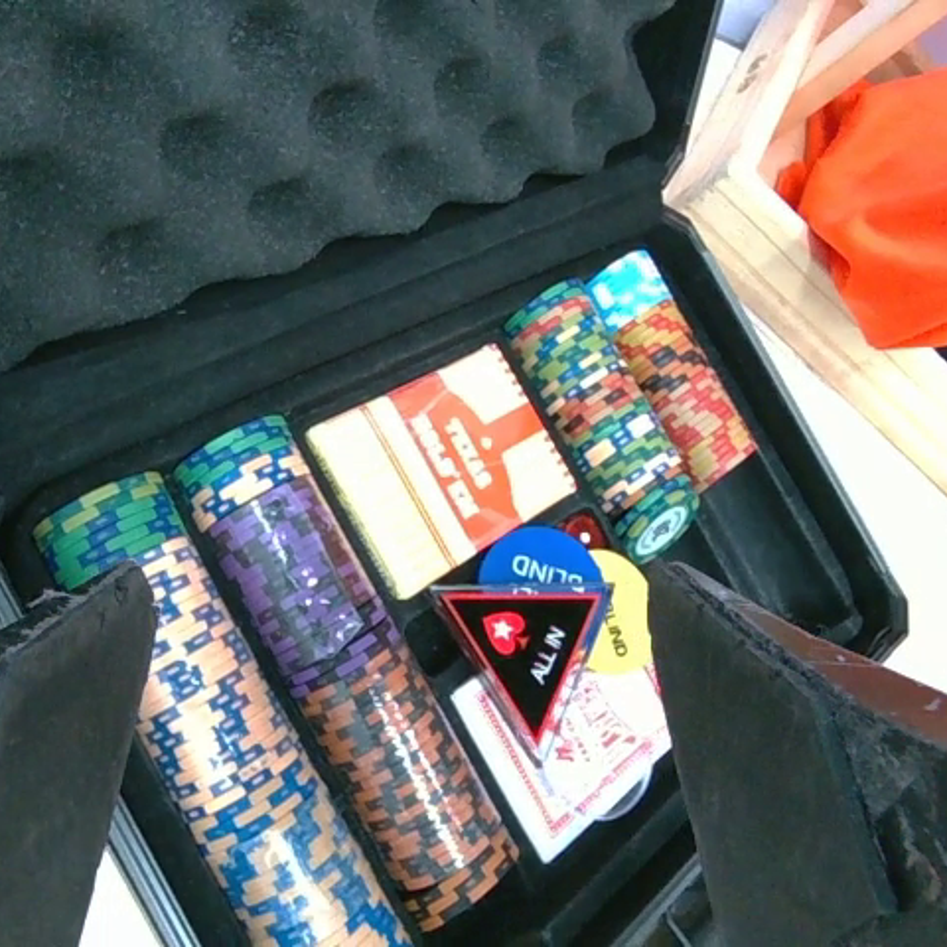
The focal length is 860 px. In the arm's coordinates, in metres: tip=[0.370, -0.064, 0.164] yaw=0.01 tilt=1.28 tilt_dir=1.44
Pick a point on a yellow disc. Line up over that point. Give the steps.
Yellow disc: pixel (620, 655)
Where the gripper would land: (240, 668)
Offset right in the picture ≈ 0.148 m
Offset up in the picture ≈ 0.019 m
Picture right, in the arm's axes = (cos(yaw), sin(yaw)) = (cos(0.01), sin(0.01)) = (1.000, 0.010)
Picture up, in the arm's axes = (-sin(yaw), cos(yaw)) = (-0.010, 1.000)
Move = offset right * picture right + offset up * picture up = 0.148 * (1.000, 0.010) + 0.019 * (-0.010, 1.000) = (0.148, 0.020) m
Target = tip + move = (0.370, -0.064) + (0.148, 0.020) = (0.518, -0.044) m
Length of the move = sqrt(0.148^2 + 0.020^2) = 0.149 m
Lined up before the move (within 0.02 m)? 0.149 >= 0.02, so no
